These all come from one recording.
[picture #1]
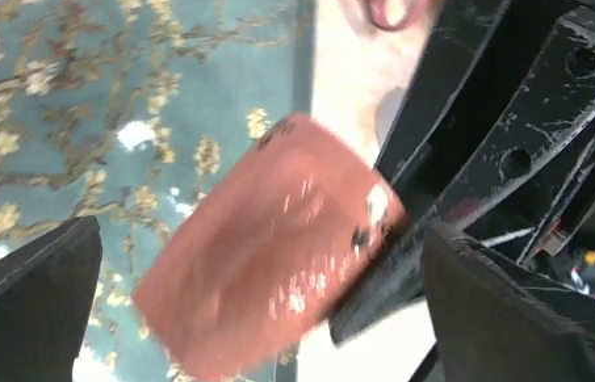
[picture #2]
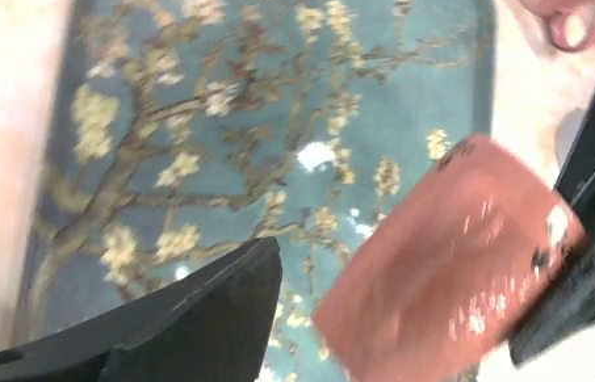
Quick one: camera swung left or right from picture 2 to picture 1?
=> right
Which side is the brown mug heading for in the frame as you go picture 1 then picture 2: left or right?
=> right
